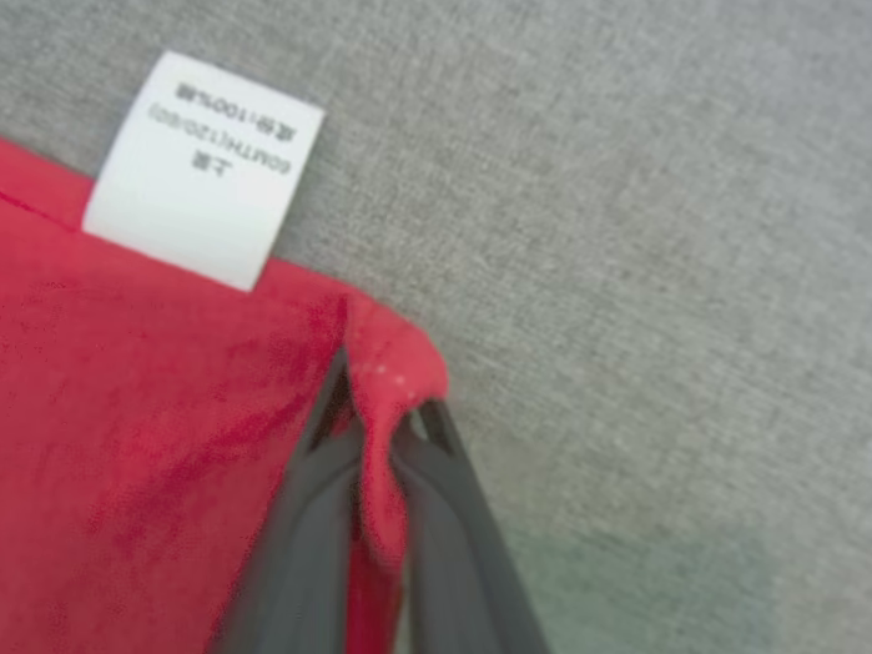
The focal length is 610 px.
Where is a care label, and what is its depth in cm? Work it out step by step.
Pixel: (212, 146)
Edge pixels: (165, 261), (239, 76)
Size in the image = √((239 - 165)² + (261 - 76)²) = 199 px
Physical size ≈ 3.0 cm
Depth = focal length · physical size / size in the image = 610 · 3.0 / 199 = 9.2 cm
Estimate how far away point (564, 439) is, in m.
0.101
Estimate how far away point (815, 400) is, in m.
0.108
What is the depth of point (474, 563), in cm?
6.3
